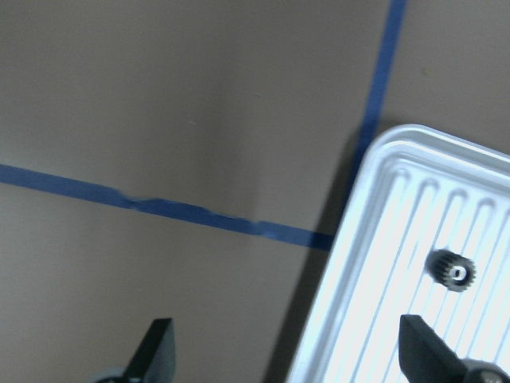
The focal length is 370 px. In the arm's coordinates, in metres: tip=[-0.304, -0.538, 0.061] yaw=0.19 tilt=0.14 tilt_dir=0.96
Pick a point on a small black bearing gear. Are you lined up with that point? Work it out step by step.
Small black bearing gear: pixel (452, 270)
Spot straight below the gripper: (266, 285)
Gap right in the image ~ 0.111 m
Gap up in the image ~ 0.007 m
Image right, in the arm's axes = (cos(yaw), sin(yaw)) = (cos(0.19), sin(0.19)) = (0.982, 0.189)
Image up, in the arm's axes = (-sin(yaw), cos(yaw)) = (-0.189, 0.982)
Move = gap right * image right + gap up * image up = 0.111 * (0.982, 0.189) + 0.007 * (-0.189, 0.982) = (0.108, 0.028) m
New position = tip + move = (-0.304, -0.538) + (0.108, 0.028) = (-0.196, -0.510) m
Length of the move = sqrt(0.108**2 + 0.028**2) = 0.112 m
Lined up (within 0.02 m)? 0.112 >= 0.02, so no
